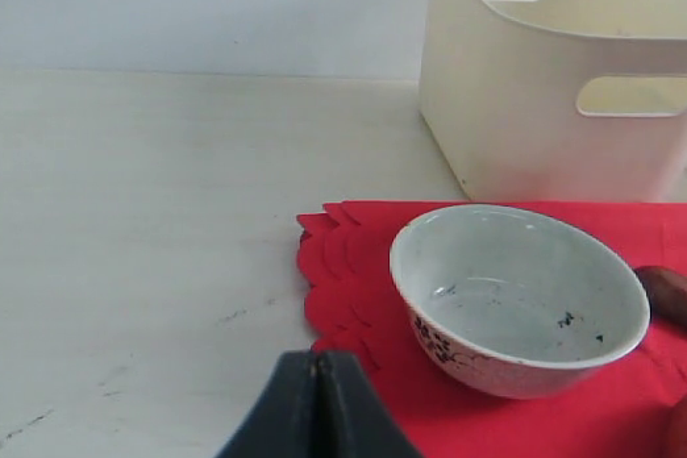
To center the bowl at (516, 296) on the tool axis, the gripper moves 4.5 in right and 3.8 in down.
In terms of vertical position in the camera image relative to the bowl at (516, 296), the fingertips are further down.
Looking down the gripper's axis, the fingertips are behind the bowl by 9.2 in.
